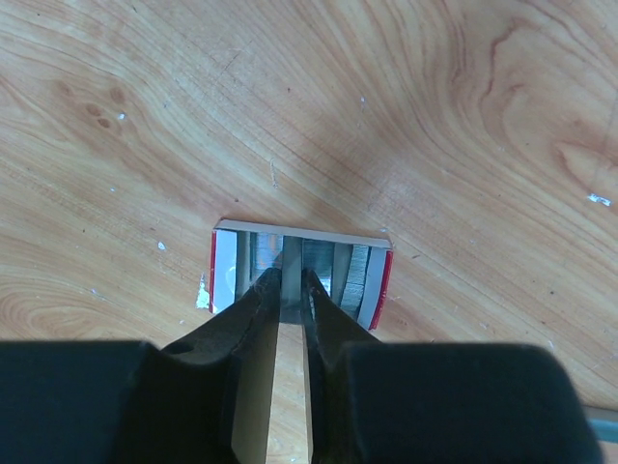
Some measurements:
estimated depth of pixel (300, 373) = 17.5 centimeters
lens-to-pixel (427, 76) distance = 12.5 centimeters
shallower of pixel (182, 427) and pixel (370, 270) = pixel (182, 427)
spatial distance pixel (300, 373) to pixel (99, 207) = 11.3 centimeters
farther from viewpoint pixel (32, 359) vs pixel (448, 314) = pixel (448, 314)
